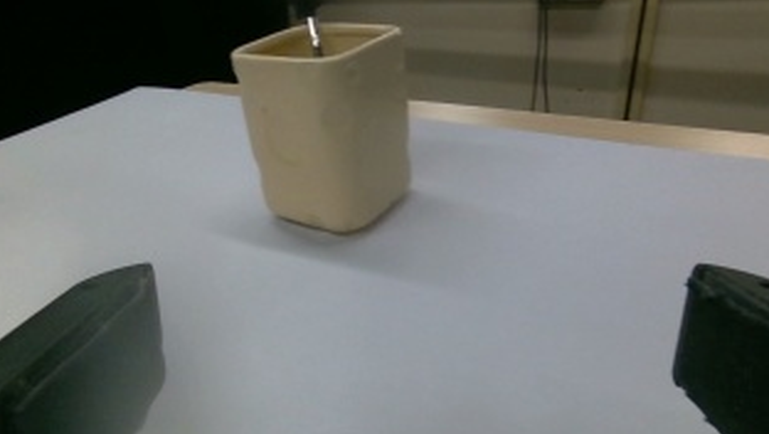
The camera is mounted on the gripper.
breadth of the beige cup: 9.6 cm
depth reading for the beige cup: 28.1 cm
